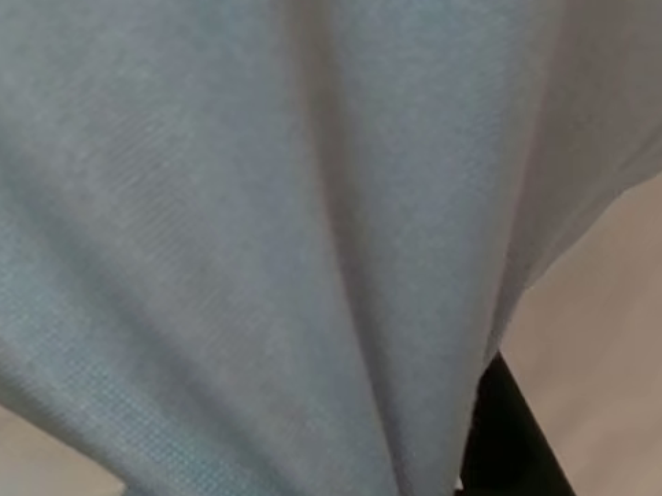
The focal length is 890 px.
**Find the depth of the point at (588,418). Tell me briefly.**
24.4 cm from the camera.

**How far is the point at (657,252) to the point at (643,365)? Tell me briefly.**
Close to 3.2 cm.

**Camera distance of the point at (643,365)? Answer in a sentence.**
That's 24.9 cm.

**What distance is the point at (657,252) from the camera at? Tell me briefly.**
Looks like 25.5 cm.

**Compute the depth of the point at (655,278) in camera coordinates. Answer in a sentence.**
It's roughly 25.4 cm from the lens.

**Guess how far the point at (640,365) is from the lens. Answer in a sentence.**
It's roughly 24.9 cm from the lens.

